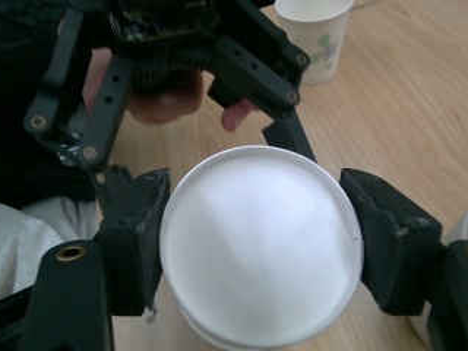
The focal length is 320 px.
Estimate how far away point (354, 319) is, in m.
0.21
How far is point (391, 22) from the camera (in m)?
0.38
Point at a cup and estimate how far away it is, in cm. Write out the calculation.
Pixel: (262, 243)
Endpoints: (164, 271), (357, 223)
Size in the image = sqrt((357 - 164)**2 + (271 - 223)**2) = 199 px
Physical size ~ 5.1 cm
Depth = focal length * physical size / size in the image = 320 * 5.1 / 199 = 8.2 cm
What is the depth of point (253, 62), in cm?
14.8
